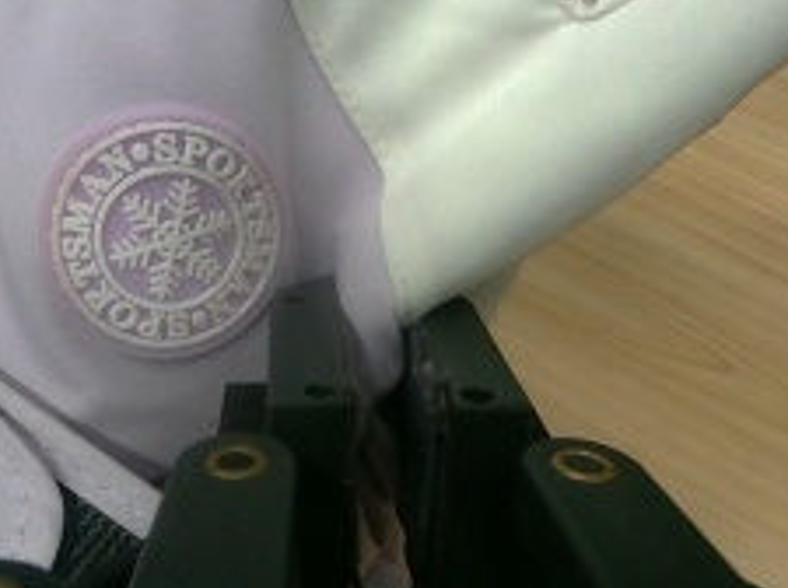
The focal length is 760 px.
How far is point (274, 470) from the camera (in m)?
0.068
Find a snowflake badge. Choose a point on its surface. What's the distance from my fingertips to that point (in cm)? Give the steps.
Where the fingertips would meet: pixel (349, 355), depth ≈ 11.2 cm
Snowflake badge: pixel (159, 211), depth ≈ 8.7 cm
Ahead = object depth - fingertip depth = 8.7 - 11.2 = -2.5 cm
Right of the fingertips ≈ -2.4 cm
Down from the fingertips ≈ -1.8 cm
Straight-line distance = √(ahead² + right² + down²) = √((-2.5)² + (-2.4)² + (-1.8)²) = 3.9 cm
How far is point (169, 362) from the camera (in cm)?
9.0
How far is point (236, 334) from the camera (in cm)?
9.2
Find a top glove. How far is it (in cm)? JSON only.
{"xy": [201, 96], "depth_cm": 8.4}
